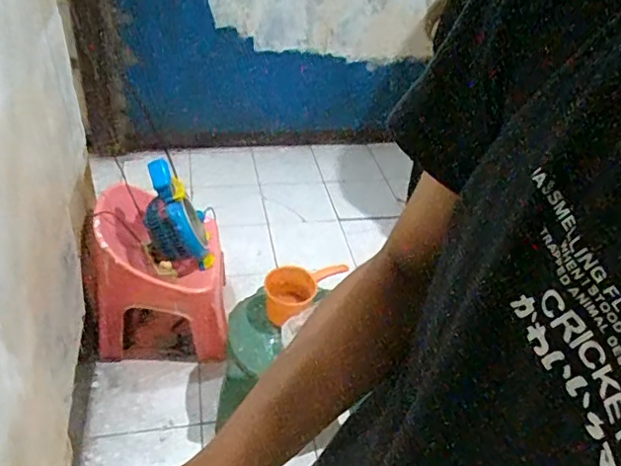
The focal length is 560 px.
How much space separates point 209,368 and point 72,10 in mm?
1008

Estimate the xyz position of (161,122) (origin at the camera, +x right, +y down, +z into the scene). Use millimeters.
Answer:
(-593, -438, 2240)

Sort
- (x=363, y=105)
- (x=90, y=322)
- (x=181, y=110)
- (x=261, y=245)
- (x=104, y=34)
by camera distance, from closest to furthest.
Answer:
1. (x=90, y=322)
2. (x=104, y=34)
3. (x=261, y=245)
4. (x=181, y=110)
5. (x=363, y=105)

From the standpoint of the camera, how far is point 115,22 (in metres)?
1.66

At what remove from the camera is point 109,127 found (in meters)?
2.04

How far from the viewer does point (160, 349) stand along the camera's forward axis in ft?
5.57

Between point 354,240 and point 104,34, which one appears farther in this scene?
point 354,240

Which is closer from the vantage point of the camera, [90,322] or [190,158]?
[90,322]

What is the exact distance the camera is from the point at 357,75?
2.42 m

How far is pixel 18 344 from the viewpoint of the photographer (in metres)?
1.01

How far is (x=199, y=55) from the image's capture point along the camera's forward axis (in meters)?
2.15

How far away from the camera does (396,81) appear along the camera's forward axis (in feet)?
8.30

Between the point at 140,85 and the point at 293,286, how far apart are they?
1019 millimetres

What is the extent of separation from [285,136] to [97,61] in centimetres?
99.2

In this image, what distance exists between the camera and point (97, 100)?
6.096ft

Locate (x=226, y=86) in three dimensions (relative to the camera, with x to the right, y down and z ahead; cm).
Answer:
(-34.8, -60.8, 233.3)

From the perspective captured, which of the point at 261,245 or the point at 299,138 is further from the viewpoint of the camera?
the point at 299,138

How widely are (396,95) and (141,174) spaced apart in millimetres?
1192

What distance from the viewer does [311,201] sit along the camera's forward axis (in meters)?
2.27

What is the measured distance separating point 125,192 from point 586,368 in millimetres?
1486

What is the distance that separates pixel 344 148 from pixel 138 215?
1.26 metres

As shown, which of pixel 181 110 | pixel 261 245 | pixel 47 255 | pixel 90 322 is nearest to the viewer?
pixel 47 255

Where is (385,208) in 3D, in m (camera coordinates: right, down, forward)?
(0.347, -0.112, 2.604)
